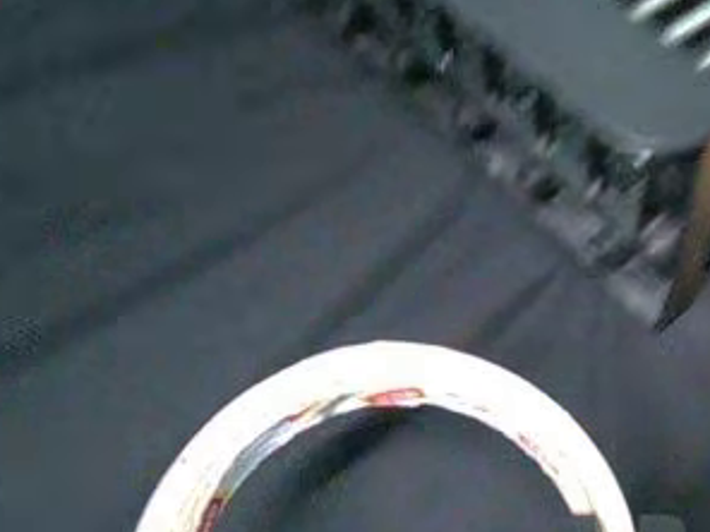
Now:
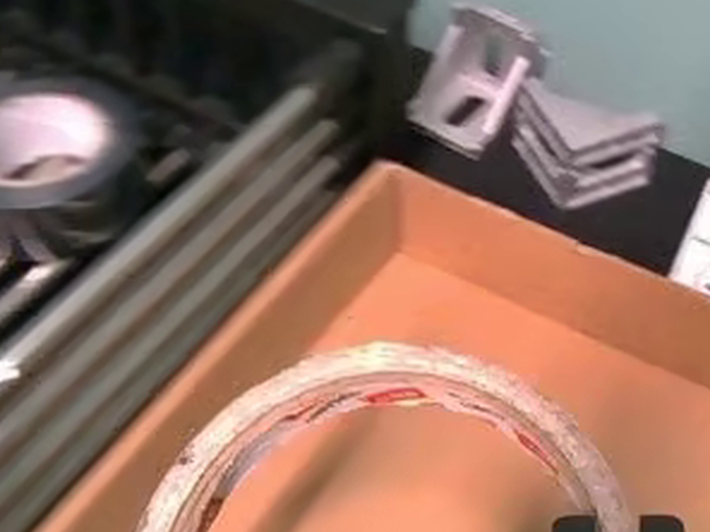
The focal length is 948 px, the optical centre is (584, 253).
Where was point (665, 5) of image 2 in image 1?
out of view
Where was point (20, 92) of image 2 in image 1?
out of view
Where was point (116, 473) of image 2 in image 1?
out of view
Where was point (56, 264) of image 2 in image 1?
out of view
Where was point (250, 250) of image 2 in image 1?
out of view
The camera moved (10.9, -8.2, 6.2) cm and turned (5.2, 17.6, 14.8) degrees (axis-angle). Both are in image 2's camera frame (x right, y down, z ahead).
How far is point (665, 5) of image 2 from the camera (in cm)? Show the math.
In image 1: out of view, so can't triangulate
Depth ~ 35.7 cm
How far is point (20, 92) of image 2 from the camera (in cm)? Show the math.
In image 1: out of view, so can't triangulate
Depth ~ 30.2 cm
